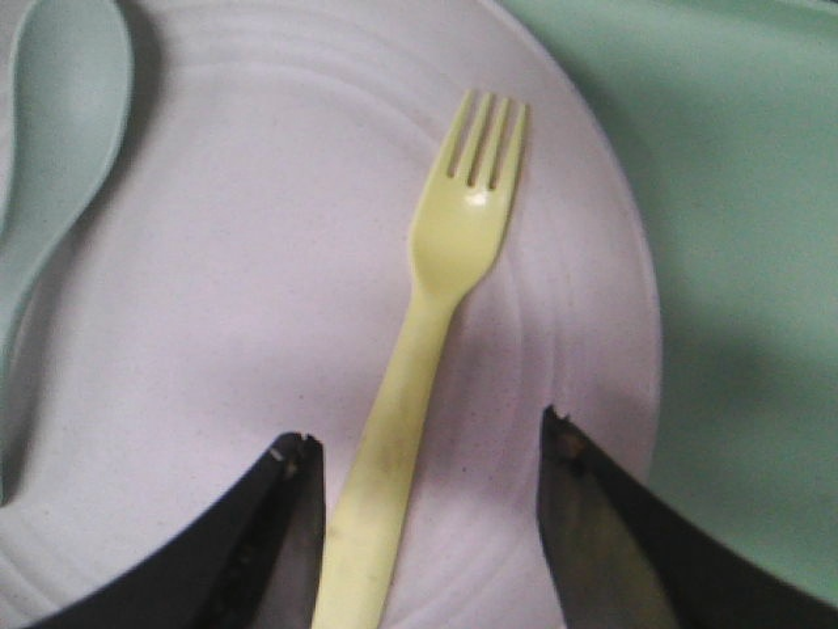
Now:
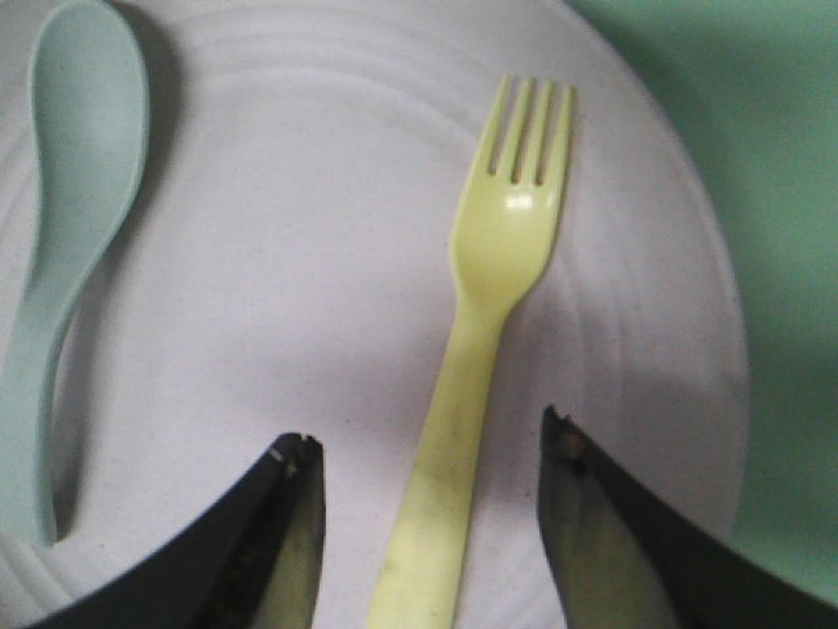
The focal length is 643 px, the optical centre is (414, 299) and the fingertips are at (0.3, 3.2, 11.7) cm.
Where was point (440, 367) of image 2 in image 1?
[392, 349]
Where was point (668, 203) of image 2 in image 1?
[603, 213]
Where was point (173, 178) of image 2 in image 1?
[146, 158]
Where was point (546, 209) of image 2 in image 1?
[497, 211]
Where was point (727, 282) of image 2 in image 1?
[649, 284]
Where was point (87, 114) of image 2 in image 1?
[67, 90]
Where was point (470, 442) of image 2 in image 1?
[416, 421]
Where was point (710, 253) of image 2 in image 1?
[636, 258]
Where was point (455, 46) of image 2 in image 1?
[424, 58]
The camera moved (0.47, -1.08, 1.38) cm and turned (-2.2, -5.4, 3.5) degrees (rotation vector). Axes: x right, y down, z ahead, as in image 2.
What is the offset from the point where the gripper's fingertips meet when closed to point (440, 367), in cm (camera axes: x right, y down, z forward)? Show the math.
Same point in image 1: (392, 349)
Lens distortion: small
Without the rotation = (392, 349) rotated by (2.2, 5.4, -3.5) degrees = (455, 324)
Parallax in y = 324 - 367 = -43 px
Pixels from centre = 324 - 299 = 25 px
Depth = (focal length * move down - pixels from centre * move ahead) / parallax = (643 * (-1.08) - 25 * 1.38) / (-43) = (-694.44 - 34.5) / (-43) = -728.94 / (-43) = 17.0 cm
Right of the camera = (x - centre x) * depth / focal length = (440 - 414) * 17.0 / 643 = 0.7 cm
Down from the camera = (y - centre y) * depth / focal length = (367 - 299) * 17.0 / 643 = 1.8 cm
Offset = (right, down, depth) - fingertips = (0.7, 1.8, 17.0) - (0.3, 3.2, 11.7) = (0.4, -1.4, 5.3) cm
Between the fingers? no
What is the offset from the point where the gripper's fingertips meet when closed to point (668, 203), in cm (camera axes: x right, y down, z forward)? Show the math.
Same point in image 1: (603, 213)
Lens distortion: small
Without the rotation = (603, 213) rotated by (2.2, 5.4, -3.5) degrees = (666, 171)
Parallax in y = 171 - 203 = -32 px
Pixels from centre = 171 - 299 = -128 px
Depth = (focal length * move down - pixels from centre * move ahead) / parallax = (643 * (-1.08) - (-128) * 1.38) / (-32) = (-694.44 - (-176.64)) / (-32) = -517.8 / (-32) = 16.2 cm
Right of the camera = (x - centre x) * depth / focal length = (668 - 414) * 16.2 / 643 = 6.4 cm
Down from the camera = (y - centre y) * depth / focal length = (203 - 299) * 16.2 / 643 = -2.4 cm
Offset = (right, down, depth) - fingertips = (6.4, -2.4, 16.2) - (0.3, 3.2, 11.7) = (6.1, -5.6, 4.5) cm
Between the fingers? no
